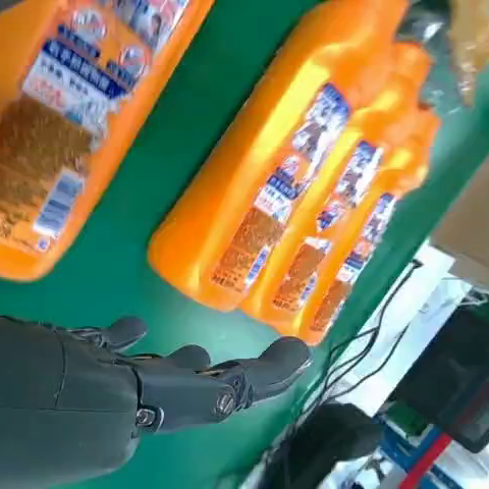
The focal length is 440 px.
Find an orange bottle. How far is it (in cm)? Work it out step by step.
Position in the image: (379, 129)
Edges: (266, 323), (424, 52)
Span in the image = √((424 - 266)² + (323 - 52)²) = 314 px
Physical span ≈ 26.3 cm
Depth = focal length × physical span / span in the image = 440 × 26.3 / 314 = 36.9 cm
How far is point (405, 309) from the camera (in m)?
0.788
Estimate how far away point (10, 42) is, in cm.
17.3
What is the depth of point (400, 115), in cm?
36.6
